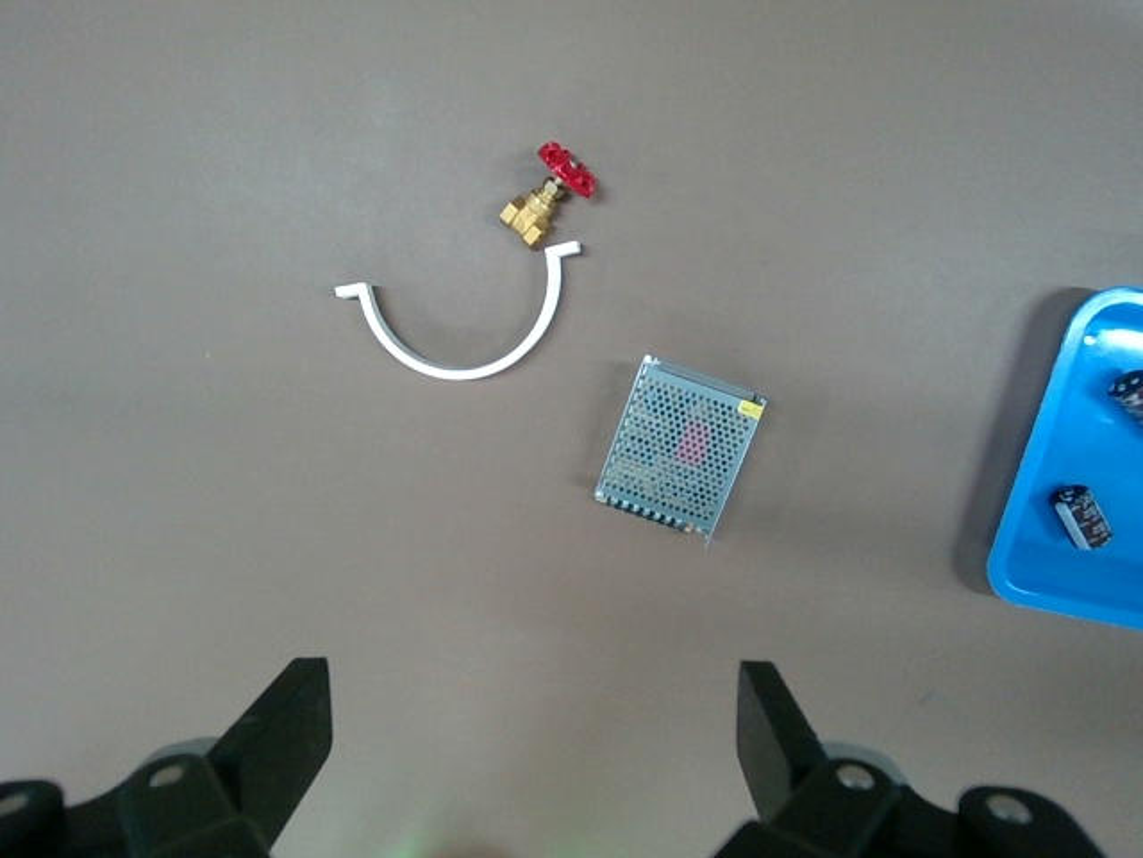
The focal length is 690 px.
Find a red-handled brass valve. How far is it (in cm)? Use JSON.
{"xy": [525, 215], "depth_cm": 53.3}
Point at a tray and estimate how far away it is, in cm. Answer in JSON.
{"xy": [1084, 442], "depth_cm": 56.8}
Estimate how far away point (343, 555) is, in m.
0.62
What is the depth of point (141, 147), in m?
0.56
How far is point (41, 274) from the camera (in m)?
0.58
